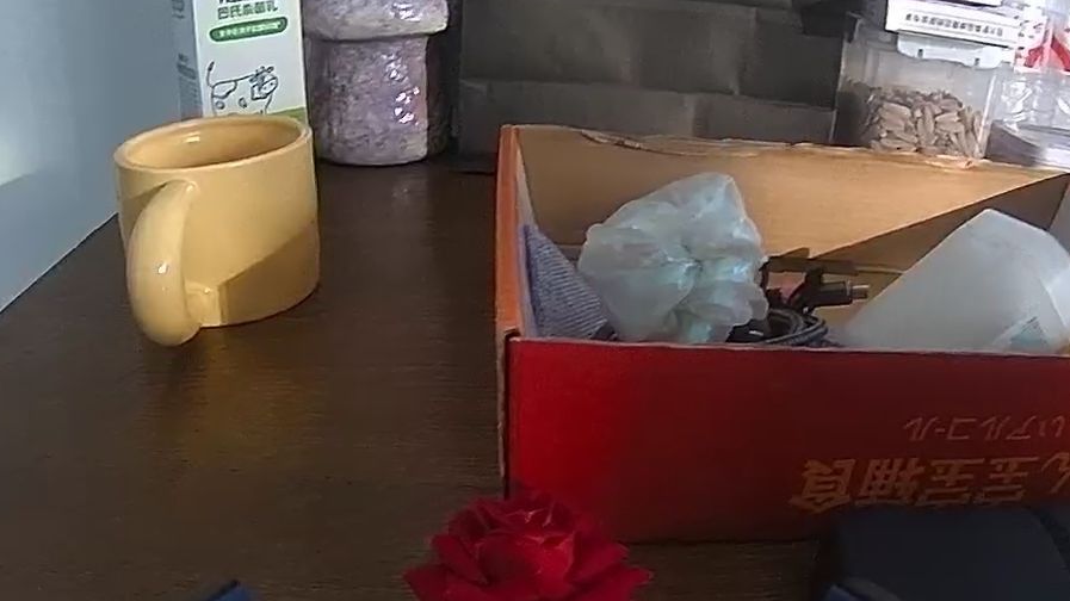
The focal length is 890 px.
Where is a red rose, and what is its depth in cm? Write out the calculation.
Pixel: (527, 580)
Endpoints: (430, 552), (637, 594)
Size in pixels = √((637 - 430)² + (594 - 552)²) = 211 px
Physical size ≈ 5.4 cm
Depth = focal length · physical size / size in pixels = 890 · 5.4 / 211 = 22.8 cm
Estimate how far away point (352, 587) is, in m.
0.25
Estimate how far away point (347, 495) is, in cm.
28.7
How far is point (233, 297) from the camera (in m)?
0.38
